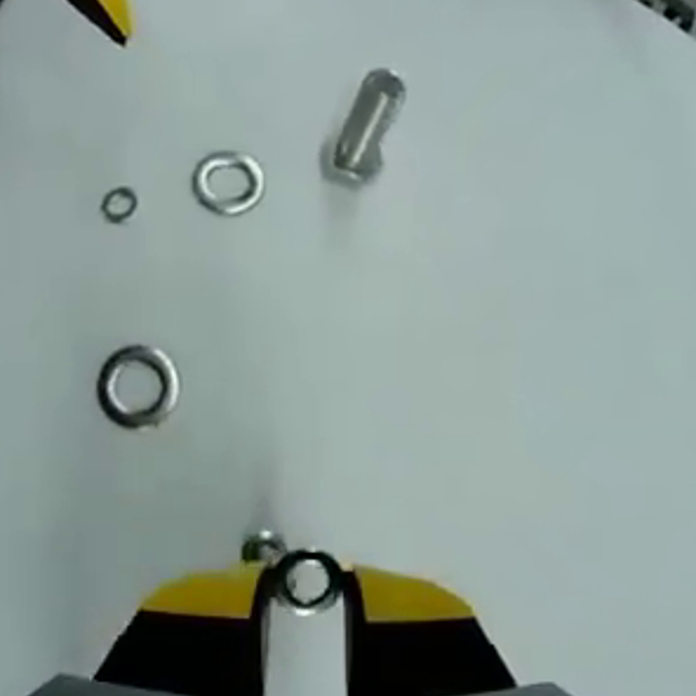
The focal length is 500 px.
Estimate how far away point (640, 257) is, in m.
0.270
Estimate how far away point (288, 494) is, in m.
0.209
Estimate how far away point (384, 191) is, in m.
0.247
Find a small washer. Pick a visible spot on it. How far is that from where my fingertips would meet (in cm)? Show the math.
Where the fingertips would meet: at (300, 582), depth ≈ 12.5 cm
Small washer: at (224, 161), depth ≈ 23.7 cm
Forward = object depth - fingertip depth = 23.7 - 12.5 = 11.2 cm
Right of the fingertips ≈ -3.5 cm
Down from the fingertips ≈ -15.9 cm
Distance = sqrt(forward^2 + right^2 + down^2) = sqrt(11.2^2 + (-3.5)^2 + (-15.9)^2) = 19.8 cm
